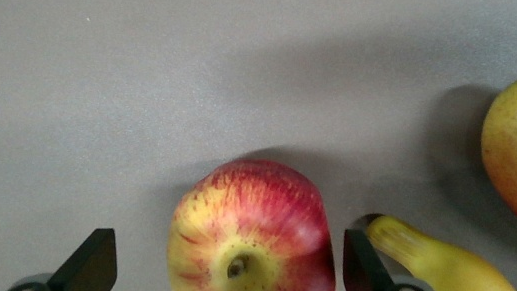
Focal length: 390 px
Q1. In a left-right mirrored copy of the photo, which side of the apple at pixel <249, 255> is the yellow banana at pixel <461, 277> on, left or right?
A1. Left

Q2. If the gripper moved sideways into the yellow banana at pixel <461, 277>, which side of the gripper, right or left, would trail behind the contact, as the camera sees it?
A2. Left

